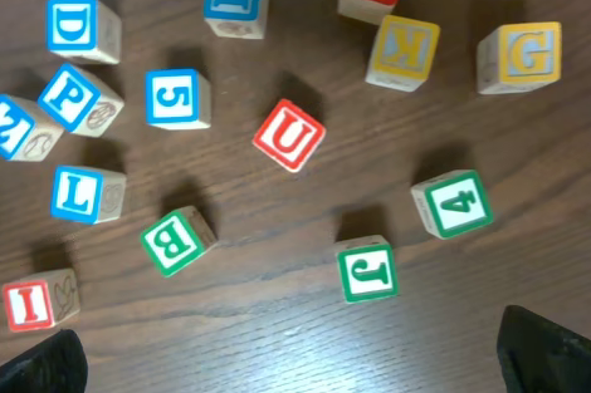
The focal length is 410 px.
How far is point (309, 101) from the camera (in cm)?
25.3
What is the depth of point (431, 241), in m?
0.252
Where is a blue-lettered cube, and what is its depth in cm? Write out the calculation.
Pixel: (87, 187)
Edges: (83, 223), (92, 168)
Apparent span = sqrt((92 - 83)^2 + (223 - 168)^2) = 56 px
Physical span: about 3.3 cm
Distance = focal length * physical span / apparent span = 410 * 3.3 / 56 = 24.2 cm
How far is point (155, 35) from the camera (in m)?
0.260
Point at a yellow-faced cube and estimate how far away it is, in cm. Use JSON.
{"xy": [521, 49], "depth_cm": 21.0}
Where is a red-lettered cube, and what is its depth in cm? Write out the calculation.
Pixel: (291, 133)
Edges: (273, 158), (306, 113)
Apparent span = sqrt((306 - 273)^2 + (158 - 113)^2) = 56 px
Physical span: about 3.0 cm
Distance = focal length * physical span / apparent span = 410 * 3.0 / 56 = 22.0 cm
